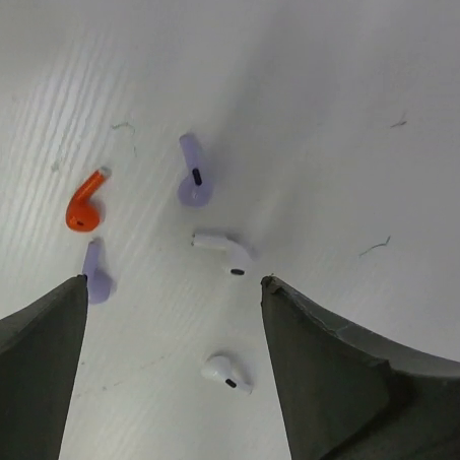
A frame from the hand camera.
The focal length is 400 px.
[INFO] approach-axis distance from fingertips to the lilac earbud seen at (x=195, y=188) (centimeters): 5
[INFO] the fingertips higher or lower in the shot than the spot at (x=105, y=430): higher
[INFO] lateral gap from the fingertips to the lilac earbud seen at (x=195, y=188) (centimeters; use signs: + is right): 1
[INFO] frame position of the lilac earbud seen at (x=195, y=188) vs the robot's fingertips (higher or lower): higher
